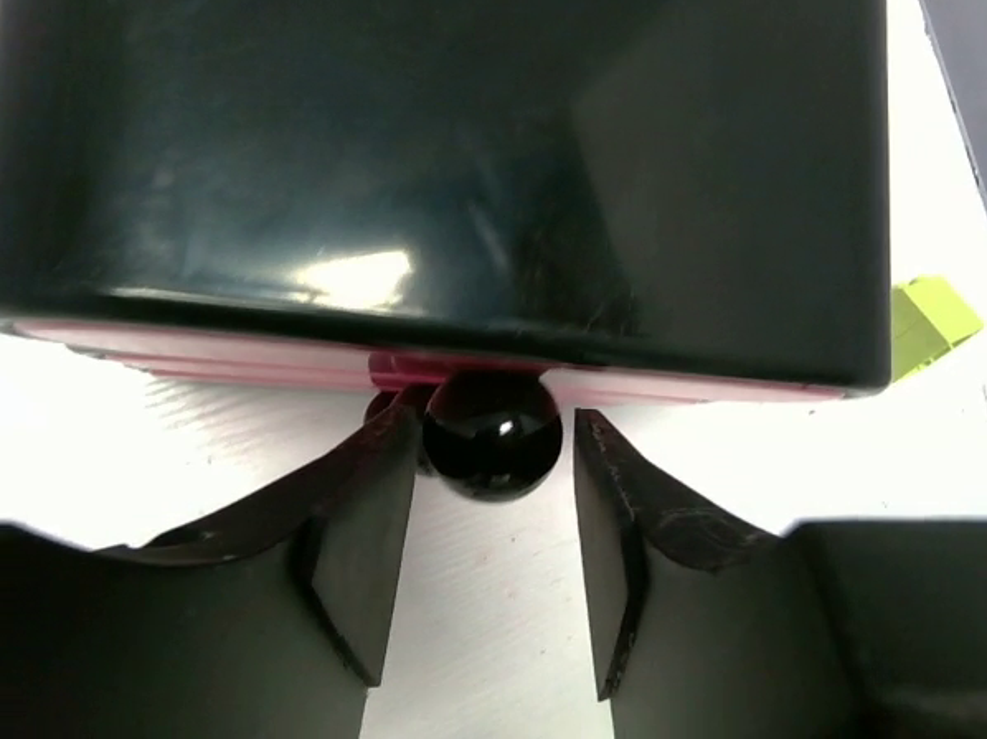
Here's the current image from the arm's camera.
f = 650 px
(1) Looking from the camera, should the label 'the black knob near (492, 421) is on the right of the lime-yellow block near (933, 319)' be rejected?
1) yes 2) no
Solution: 1) yes
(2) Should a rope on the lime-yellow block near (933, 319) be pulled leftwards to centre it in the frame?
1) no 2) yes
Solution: 2) yes
